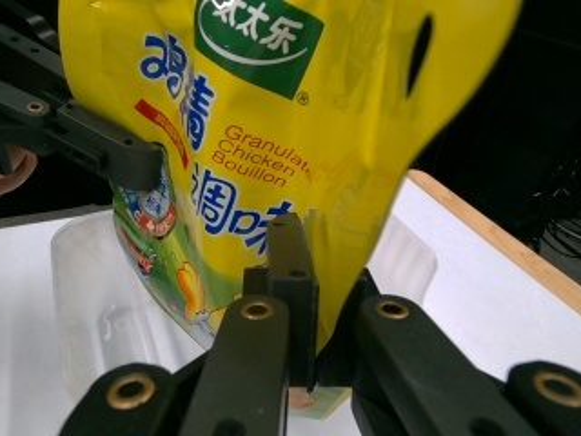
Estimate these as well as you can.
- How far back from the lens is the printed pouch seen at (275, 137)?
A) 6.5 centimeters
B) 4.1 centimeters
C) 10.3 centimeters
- C)
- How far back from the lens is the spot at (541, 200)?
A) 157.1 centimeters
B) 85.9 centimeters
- A)
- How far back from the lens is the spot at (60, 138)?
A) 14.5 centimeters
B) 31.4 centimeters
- A)
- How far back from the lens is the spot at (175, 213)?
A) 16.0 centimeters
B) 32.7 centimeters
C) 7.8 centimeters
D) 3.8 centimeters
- A)
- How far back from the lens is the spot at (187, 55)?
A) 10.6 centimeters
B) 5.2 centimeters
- A)
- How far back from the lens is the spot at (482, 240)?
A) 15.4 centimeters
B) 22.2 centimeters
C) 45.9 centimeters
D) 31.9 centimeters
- C)
